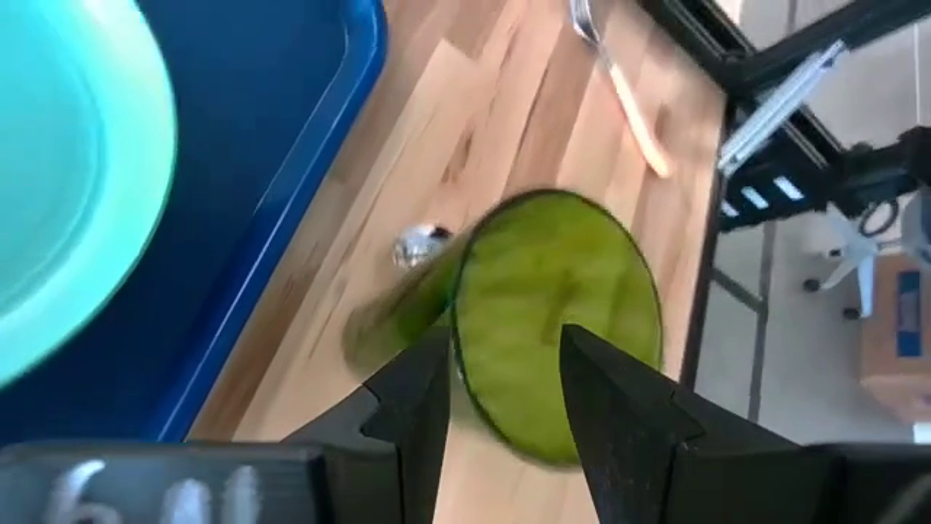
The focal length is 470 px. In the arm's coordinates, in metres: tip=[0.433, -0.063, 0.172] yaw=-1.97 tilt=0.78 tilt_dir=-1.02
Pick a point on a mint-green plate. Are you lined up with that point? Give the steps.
Mint-green plate: at (85, 92)
Going straight down, the gripper lands at: (324, 372)
Error right in the image ≈ -0.126 m
Error up in the image ≈ 0.126 m
Image right, in the arm's axes = (cos(yaw), sin(yaw)) = (cos(-1.97), sin(-1.97)) = (-0.389, -0.921)
Image up, in the arm's axes = (-sin(yaw), cos(yaw)) = (0.921, -0.389)
Move = error right · image right + error up · image up = -0.126 · (-0.389, -0.921) + 0.126 · (0.921, -0.389) = (0.165, 0.067) m
New position = tip + move = (0.433, -0.063) + (0.165, 0.067) = (0.598, 0.004) m
Length of the move = √(0.165² + 0.067²) = 0.178 m
Lined up (within 0.02 m)? 0.178 ≥ 0.02, so no
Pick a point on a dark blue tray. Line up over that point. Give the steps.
Dark blue tray: at (277, 63)
Going straight down, the gripper lands at: (324, 372)
Error right in the image ≈ -0.045 m
Error up in the image ≈ 0.181 m
Image right, in the arm's axes = (cos(yaw), sin(yaw)) = (cos(-1.97), sin(-1.97)) = (-0.389, -0.921)
Image up, in the arm's axes = (-sin(yaw), cos(yaw)) = (0.921, -0.389)
Move = error right · image right + error up · image up = -0.045 · (-0.389, -0.921) + 0.181 · (0.921, -0.389) = (0.184, -0.029) m
New position = tip + move = (0.433, -0.063) + (0.184, -0.029) = (0.617, -0.092) m
Length of the move = √(0.184² + (-0.029)²) = 0.186 m
Lined up before moving (within 0.02 m)? 0.186 ≥ 0.02, so no
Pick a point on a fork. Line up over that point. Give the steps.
Fork: at (658, 162)
Going straight down, the gripper lands at: (324, 372)
Error right in the image ≈ 0.295 m
Error up in the image ≈ 0.201 m
Image right, in the arm's axes = (cos(yaw), sin(yaw)) = (cos(-1.97), sin(-1.97)) = (-0.389, -0.921)
Image up, in the arm's axes = (-sin(yaw), cos(yaw)) = (0.921, -0.389)
Move = error right · image right + error up · image up = 0.295 · (-0.389, -0.921) + 0.201 · (0.921, -0.389) = (0.070, -0.350) m
New position = tip + move = (0.433, -0.063) + (0.070, -0.350) = (0.503, -0.413) m
Length of the move = √(0.070² + (-0.350)²) = 0.357 m
Lined up before moving (within 0.02 m)? 0.357 ≥ 0.02, so no
